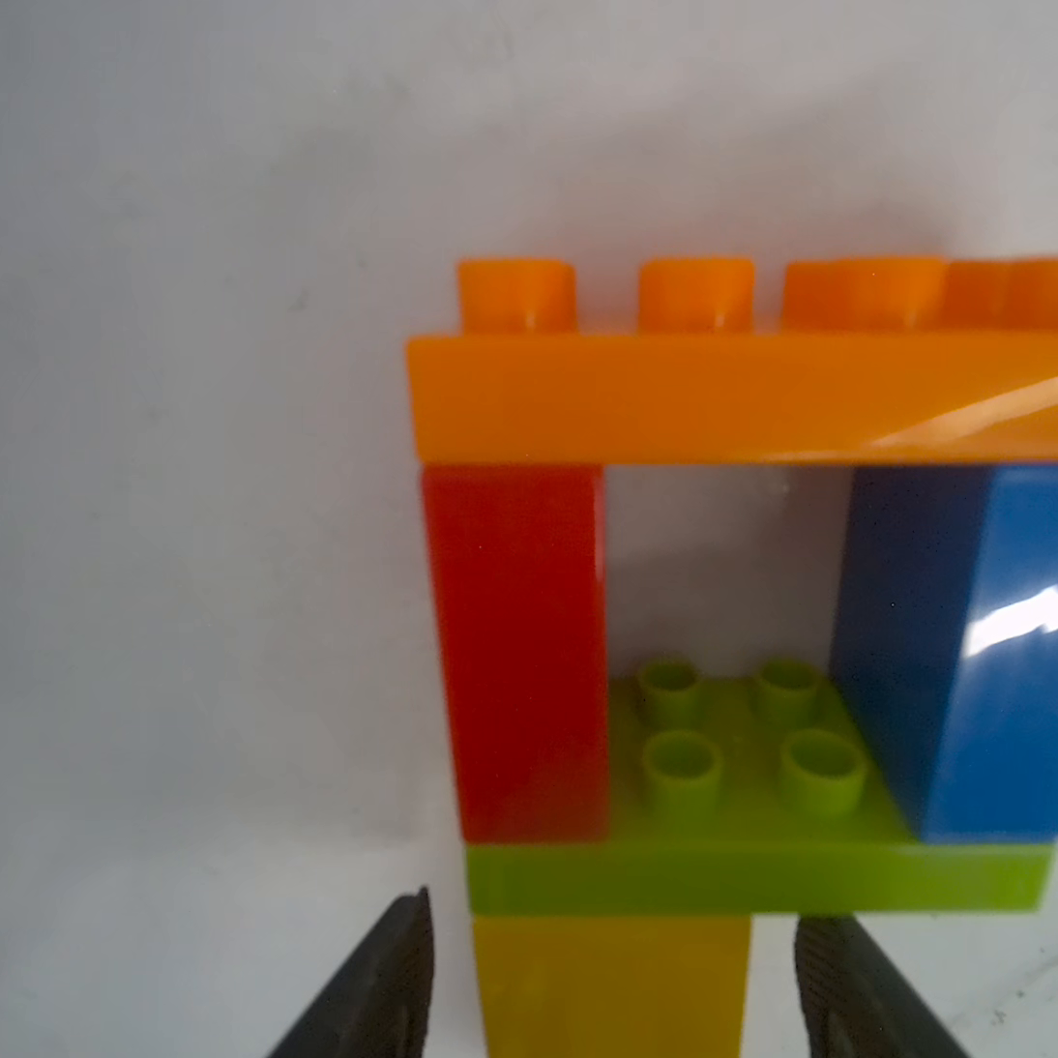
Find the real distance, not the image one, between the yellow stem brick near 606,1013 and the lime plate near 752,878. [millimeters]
26 mm
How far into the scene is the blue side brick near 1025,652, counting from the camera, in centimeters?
Looks like 6 cm.
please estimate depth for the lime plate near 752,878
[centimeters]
Approximately 7 cm.
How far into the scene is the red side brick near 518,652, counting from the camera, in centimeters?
6 cm from the camera.
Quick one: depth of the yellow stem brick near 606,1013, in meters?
About 0.08 m.
